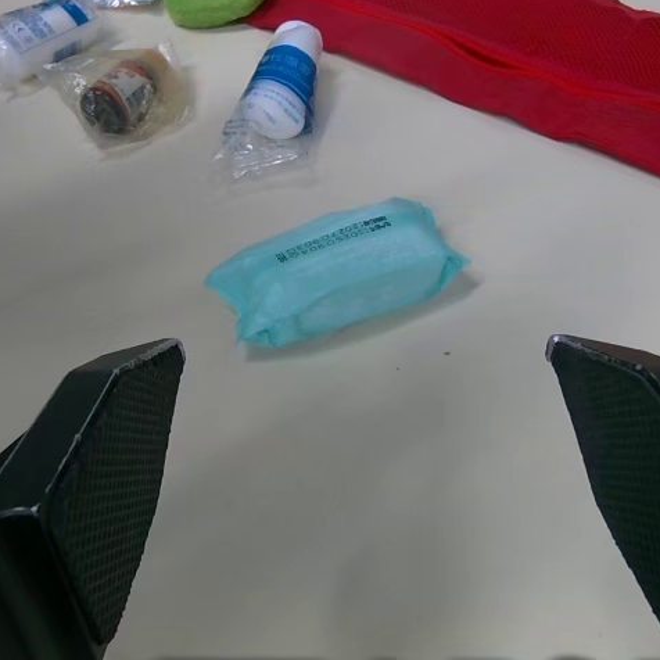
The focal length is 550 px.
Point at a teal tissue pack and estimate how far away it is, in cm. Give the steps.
Location: (352, 265)
Opposite edges: (233, 306), (439, 236)
Span in the image = √((439 − 233)² + (306 − 236)²) = 218 px
Actual span ≈ 8.3 cm
Distance from the camera = focal length × actual span ÷ span in the image = 550 × 8.3 ÷ 218 = 20.9 cm
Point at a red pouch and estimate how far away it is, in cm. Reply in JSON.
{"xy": [645, 88], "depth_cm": 30.1}
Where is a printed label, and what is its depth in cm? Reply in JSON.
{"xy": [25, 28], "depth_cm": 31.7}
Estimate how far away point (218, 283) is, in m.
0.21
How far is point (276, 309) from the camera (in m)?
0.20
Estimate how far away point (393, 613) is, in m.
0.14
